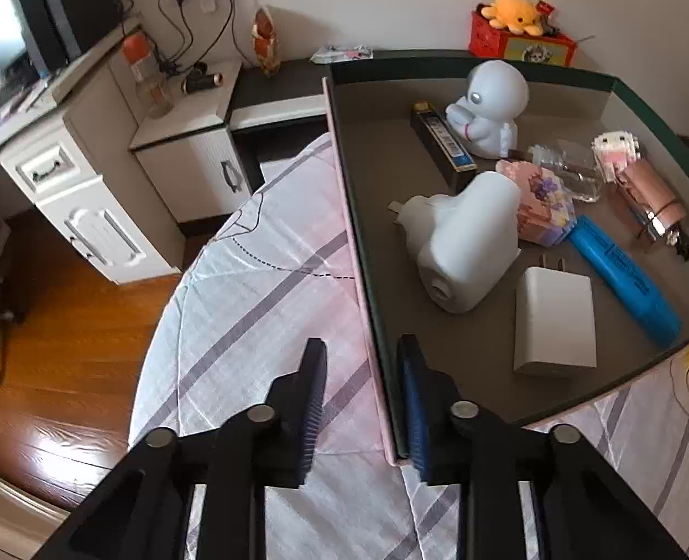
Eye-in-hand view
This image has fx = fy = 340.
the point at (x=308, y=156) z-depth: 23.4 centimetres
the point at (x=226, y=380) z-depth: 15.6 centimetres
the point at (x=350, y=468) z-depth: 13.4 centimetres
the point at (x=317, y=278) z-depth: 18.2 centimetres
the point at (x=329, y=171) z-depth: 22.2 centimetres
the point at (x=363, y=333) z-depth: 16.5 centimetres
